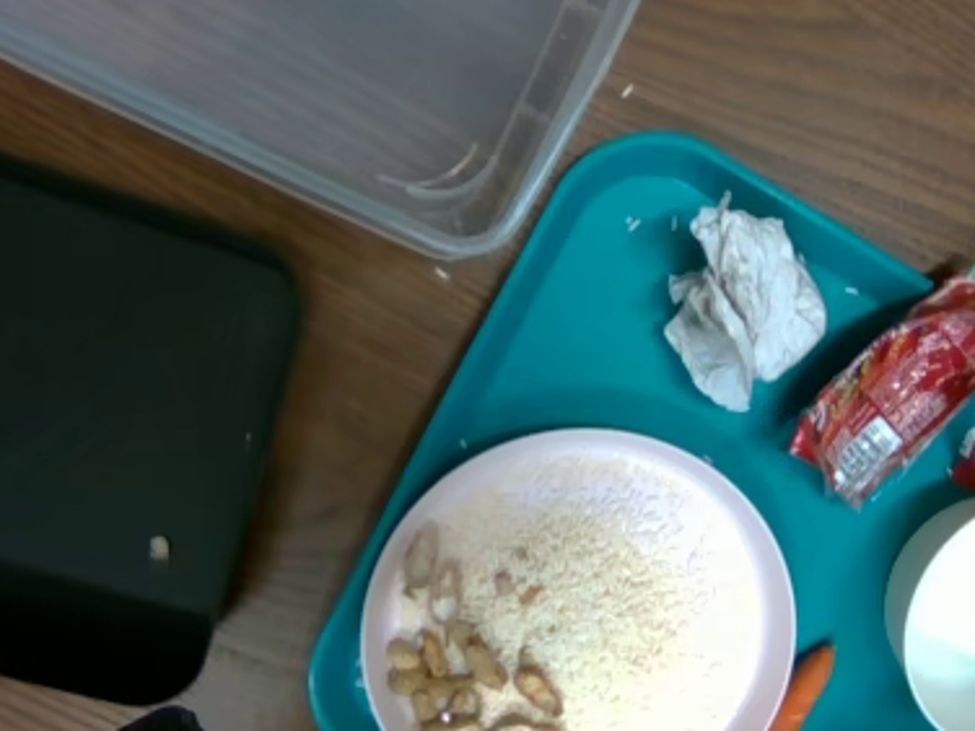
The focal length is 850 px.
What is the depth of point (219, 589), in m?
0.355
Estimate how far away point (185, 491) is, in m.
0.347
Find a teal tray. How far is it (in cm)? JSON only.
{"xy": [569, 366], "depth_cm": 35.8}
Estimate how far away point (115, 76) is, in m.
0.318
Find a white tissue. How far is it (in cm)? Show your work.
Location: (748, 327)
Endpoints: (676, 352), (792, 247)
Apparent size = sqrt((792 - 676)^2 + (352 - 247)^2) = 156 px
Actual size ≈ 6.1 cm
Depth = focal length * actual size / apparent size = 850 * 6.1 / 156 = 33.2 cm
